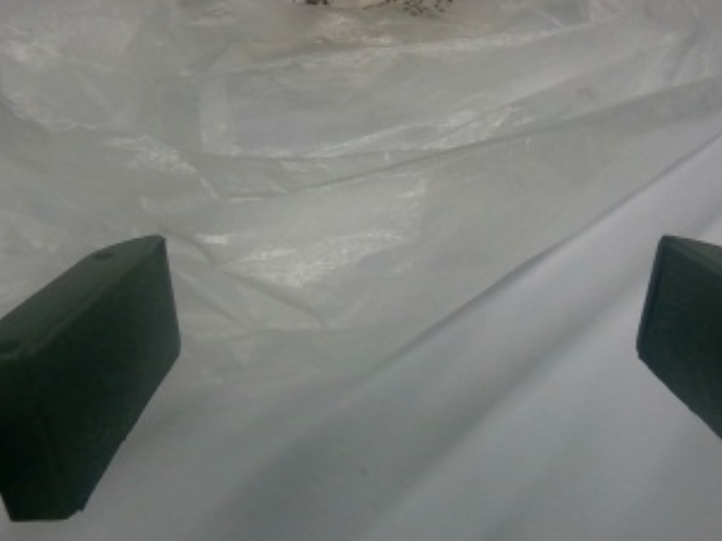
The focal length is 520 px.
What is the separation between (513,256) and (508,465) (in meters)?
0.067

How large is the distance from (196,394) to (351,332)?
0.141 ft

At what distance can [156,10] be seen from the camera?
0.280m

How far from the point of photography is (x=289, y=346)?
0.460ft

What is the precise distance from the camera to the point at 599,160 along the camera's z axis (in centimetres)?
19.4

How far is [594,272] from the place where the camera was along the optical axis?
155mm

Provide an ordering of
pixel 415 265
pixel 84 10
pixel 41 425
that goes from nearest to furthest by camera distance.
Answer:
pixel 41 425, pixel 415 265, pixel 84 10

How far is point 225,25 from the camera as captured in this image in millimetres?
277

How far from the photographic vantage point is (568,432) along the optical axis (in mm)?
121

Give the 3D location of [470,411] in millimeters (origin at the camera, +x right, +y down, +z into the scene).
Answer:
(27, 34, 125)

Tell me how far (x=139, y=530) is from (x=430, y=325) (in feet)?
0.275

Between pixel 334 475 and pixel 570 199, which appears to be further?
pixel 570 199

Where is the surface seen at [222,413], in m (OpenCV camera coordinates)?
(-0.034, 0.035, 0.127)

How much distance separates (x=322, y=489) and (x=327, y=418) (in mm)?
17

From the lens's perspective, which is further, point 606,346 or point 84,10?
point 84,10

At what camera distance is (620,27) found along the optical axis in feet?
0.925

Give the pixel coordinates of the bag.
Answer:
(263, 168)

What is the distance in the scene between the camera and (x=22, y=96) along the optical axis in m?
0.225
